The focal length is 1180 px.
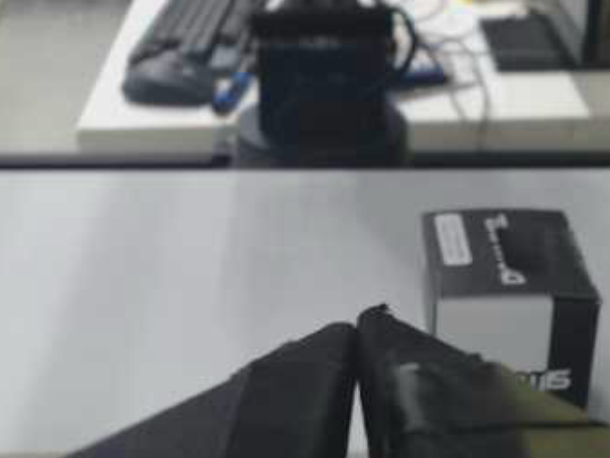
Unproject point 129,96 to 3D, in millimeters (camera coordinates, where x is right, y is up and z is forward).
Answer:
(-185, 139, 1258)

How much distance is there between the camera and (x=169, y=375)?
1.333 ft

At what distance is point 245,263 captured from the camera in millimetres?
476

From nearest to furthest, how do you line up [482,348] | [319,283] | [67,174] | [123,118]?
[482,348]
[319,283]
[67,174]
[123,118]

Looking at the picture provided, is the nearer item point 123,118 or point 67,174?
point 67,174

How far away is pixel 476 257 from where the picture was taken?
359 mm

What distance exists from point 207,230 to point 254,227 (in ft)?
0.07

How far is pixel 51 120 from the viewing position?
2.35 metres

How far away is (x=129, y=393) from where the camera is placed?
397mm

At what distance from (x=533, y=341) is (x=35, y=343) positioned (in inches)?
7.34

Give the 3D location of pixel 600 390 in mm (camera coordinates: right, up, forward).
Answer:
(99, -54, 390)

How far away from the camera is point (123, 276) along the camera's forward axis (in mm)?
469

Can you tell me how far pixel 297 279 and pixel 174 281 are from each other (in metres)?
0.05

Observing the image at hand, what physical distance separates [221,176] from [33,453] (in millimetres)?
211

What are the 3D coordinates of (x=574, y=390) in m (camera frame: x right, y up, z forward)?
(0.081, -0.048, 0.350)

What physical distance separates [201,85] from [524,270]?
920 mm

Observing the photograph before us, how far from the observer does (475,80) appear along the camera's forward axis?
1.29 m

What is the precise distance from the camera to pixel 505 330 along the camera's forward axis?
341 mm

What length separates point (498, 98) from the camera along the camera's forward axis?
124.3 cm

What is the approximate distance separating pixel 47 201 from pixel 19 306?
0.304 feet

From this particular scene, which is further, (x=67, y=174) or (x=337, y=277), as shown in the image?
(x=67, y=174)

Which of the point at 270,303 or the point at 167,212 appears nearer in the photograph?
the point at 270,303

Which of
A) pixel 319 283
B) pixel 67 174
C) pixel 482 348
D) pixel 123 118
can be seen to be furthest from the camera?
pixel 123 118
